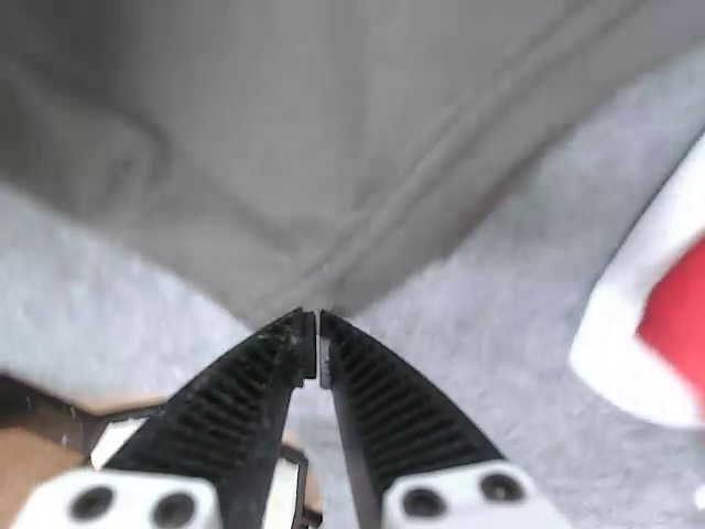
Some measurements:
Prompt: Along the viewing direction, how far away is the point at (625, 422)? [centimeters] A rough figure will do.
Response: 19

Prompt: Need depth of the point at (573, 413) from the camera. [centimeters] A rough figure will do.
Response: 19

Prompt: Estimate the distance from the camera to the point at (496, 399). [centimeters] A rough figure will do.
Response: 20

Prompt: How far does the point at (469, 312) lie from the point of view of this shot? [centimeters] A rough figure will do.
Response: 17

